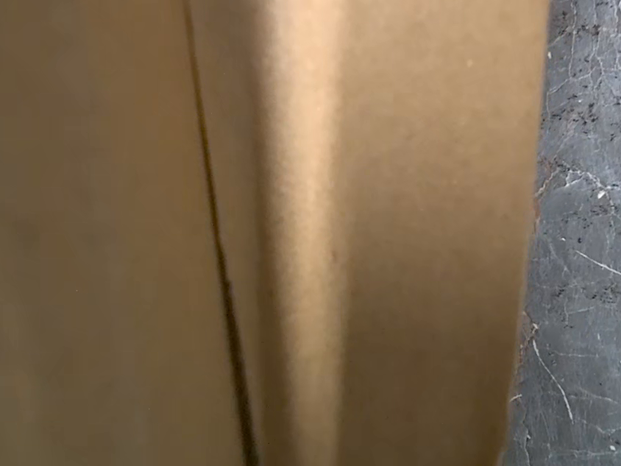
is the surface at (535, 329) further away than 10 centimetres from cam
Yes.
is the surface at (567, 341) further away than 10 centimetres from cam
Yes.
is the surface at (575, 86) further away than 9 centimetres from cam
Yes.
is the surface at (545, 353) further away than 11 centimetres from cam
Yes.
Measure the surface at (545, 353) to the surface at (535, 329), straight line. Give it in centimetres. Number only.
1.0
